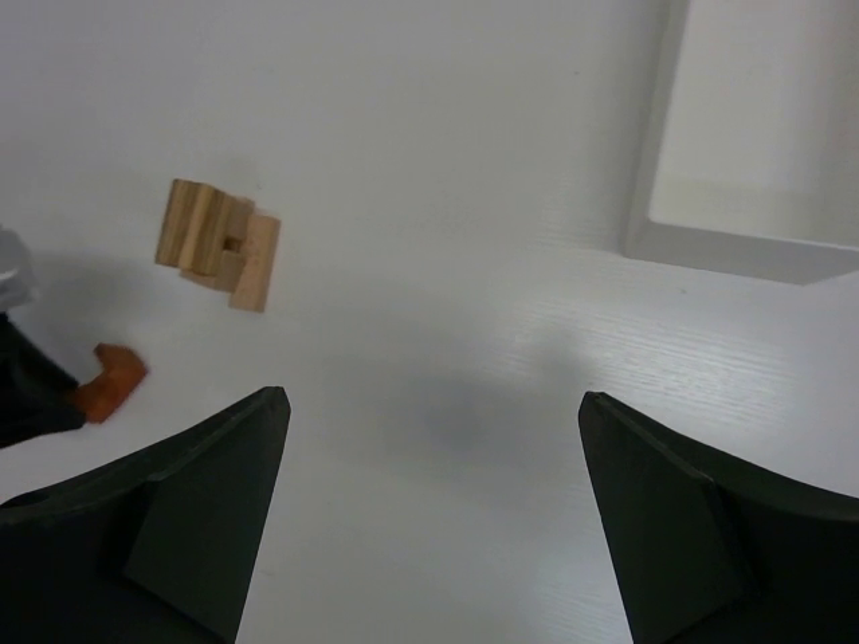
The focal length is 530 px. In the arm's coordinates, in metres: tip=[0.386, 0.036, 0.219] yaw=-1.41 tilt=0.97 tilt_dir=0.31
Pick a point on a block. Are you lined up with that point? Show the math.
Block: at (248, 295)
Where the gripper would land, going straight down: (498, 388)
Error right in the image ≈ -0.190 m
Error up in the image ≈ 0.071 m
Image right, in the arm's axes = (cos(yaw), sin(yaw)) = (cos(-1.41), sin(-1.41)) = (0.160, -0.987)
Image up, in the arm's axes = (-sin(yaw), cos(yaw)) = (0.987, 0.160)
Move = error right · image right + error up · image up = -0.190 · (0.160, -0.987) + 0.071 · (0.987, 0.160) = (0.040, 0.199) m
New position = tip + move = (0.386, 0.036) + (0.040, 0.199) = (0.426, 0.235) m
Length of the move = √(0.040² + 0.199²) = 0.203 m
Lined up (within 0.02 m)? 0.203 ≥ 0.02, so no
